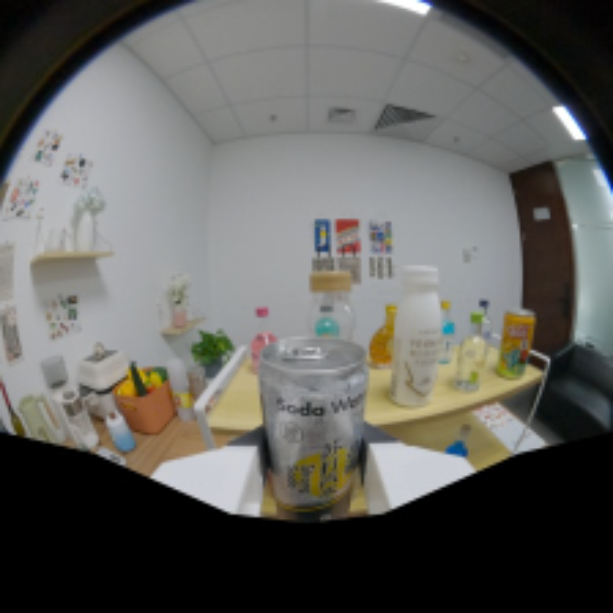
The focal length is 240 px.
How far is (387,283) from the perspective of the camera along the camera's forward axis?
2.019 m

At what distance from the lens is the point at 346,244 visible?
77.52 inches

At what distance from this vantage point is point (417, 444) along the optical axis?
0.357m

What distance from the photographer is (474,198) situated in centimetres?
188.3

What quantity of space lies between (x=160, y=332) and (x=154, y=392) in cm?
77.6

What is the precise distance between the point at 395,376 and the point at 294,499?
0.575 feet

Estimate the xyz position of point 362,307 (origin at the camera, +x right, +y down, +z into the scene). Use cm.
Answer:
(48.9, -0.3, 205.3)

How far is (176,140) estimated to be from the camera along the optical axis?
3.764ft

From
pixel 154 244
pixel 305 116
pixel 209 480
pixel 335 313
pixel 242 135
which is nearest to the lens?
pixel 209 480

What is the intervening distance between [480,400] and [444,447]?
7.95 inches

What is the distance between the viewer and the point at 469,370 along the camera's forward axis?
0.226 meters

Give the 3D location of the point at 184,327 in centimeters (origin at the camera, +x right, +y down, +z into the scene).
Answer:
(-75.0, 11.6, 133.8)

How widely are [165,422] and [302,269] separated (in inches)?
63.51

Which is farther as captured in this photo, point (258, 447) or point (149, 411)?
point (149, 411)

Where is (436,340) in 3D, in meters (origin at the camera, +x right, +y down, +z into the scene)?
(0.128, 0.032, 0.210)

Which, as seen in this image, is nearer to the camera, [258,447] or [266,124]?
[258,447]

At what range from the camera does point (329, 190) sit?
189.7cm

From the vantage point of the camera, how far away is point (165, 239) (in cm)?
127.1

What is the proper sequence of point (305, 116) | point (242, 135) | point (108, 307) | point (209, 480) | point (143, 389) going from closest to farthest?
point (209, 480)
point (143, 389)
point (108, 307)
point (305, 116)
point (242, 135)

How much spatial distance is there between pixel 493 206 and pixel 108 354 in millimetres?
3400

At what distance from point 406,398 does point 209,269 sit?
6.809 feet

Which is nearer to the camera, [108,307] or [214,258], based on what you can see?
[108,307]

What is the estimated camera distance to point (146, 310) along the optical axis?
3.588ft
